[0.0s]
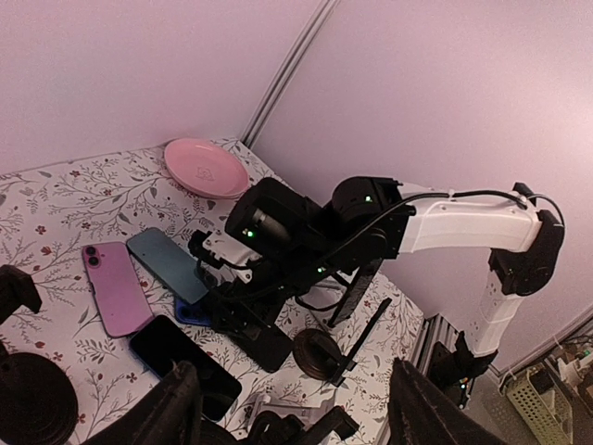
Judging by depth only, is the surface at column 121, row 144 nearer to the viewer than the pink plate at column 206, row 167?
Yes
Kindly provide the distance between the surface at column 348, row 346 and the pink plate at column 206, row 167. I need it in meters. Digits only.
0.480
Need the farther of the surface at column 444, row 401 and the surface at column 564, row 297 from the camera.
surface at column 564, row 297
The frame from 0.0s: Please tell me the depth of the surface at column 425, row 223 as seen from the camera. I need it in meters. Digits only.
0.290
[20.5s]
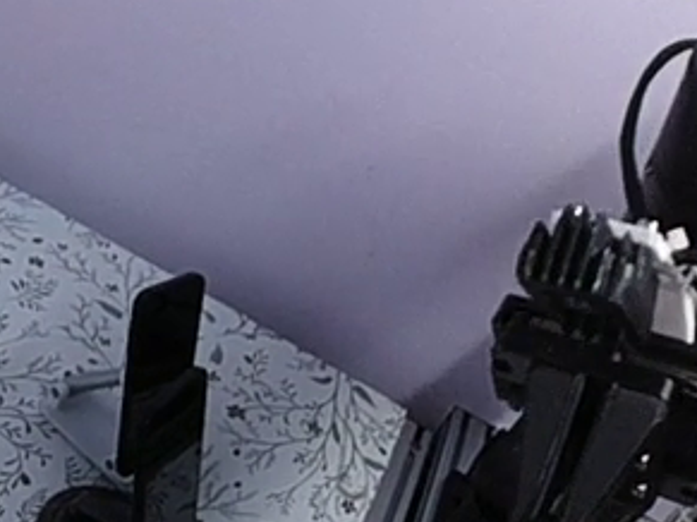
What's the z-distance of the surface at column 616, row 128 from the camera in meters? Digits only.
0.724
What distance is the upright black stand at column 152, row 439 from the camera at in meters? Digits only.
0.434
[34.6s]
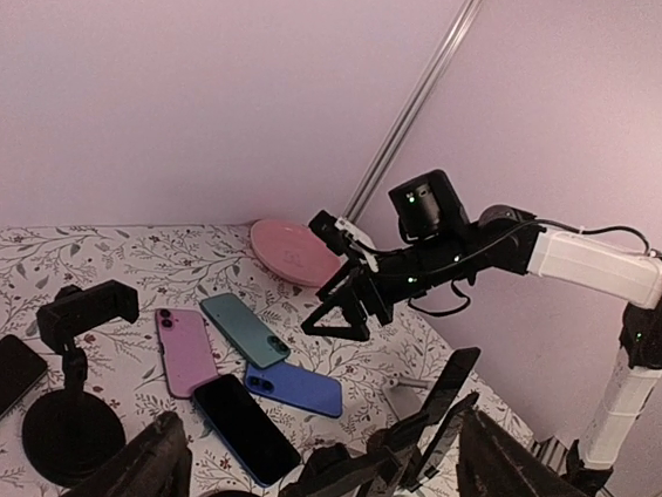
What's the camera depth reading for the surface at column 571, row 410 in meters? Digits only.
0.687
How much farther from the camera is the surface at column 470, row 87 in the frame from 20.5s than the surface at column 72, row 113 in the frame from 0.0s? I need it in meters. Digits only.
0.323
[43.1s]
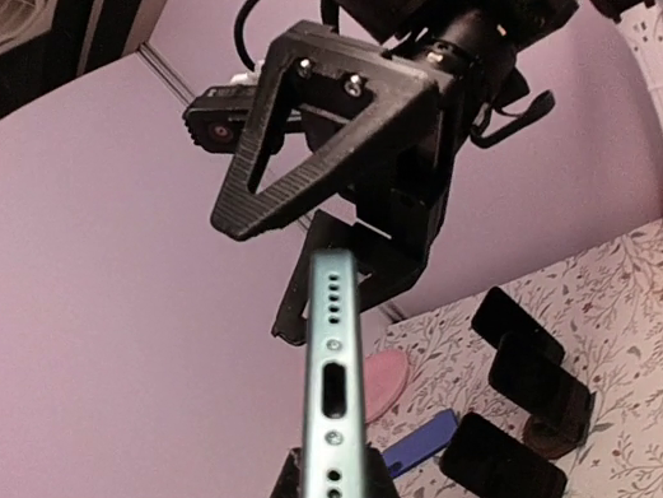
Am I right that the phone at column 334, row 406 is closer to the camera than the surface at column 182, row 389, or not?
Yes
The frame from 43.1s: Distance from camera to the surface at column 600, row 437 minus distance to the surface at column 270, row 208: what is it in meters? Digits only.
0.266
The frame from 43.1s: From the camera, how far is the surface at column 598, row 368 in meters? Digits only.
0.469
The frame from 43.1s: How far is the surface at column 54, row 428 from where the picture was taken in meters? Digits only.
0.585
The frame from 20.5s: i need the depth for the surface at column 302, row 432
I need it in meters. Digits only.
0.720
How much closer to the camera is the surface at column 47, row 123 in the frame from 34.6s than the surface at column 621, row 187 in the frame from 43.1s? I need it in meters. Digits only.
0.180
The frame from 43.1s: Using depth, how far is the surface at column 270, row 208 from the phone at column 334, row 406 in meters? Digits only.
0.063
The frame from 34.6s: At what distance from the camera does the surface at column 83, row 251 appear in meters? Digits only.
0.534
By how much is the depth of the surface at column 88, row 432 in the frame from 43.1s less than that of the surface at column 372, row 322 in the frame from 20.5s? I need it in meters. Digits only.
0.238
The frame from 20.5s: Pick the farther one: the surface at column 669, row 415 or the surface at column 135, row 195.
surface at column 135, row 195
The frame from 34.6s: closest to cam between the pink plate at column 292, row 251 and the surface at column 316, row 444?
surface at column 316, row 444
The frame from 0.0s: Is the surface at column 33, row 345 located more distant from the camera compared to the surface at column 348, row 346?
No
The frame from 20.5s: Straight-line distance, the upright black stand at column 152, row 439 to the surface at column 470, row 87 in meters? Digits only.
0.463
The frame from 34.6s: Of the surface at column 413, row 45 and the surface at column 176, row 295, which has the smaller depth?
surface at column 176, row 295
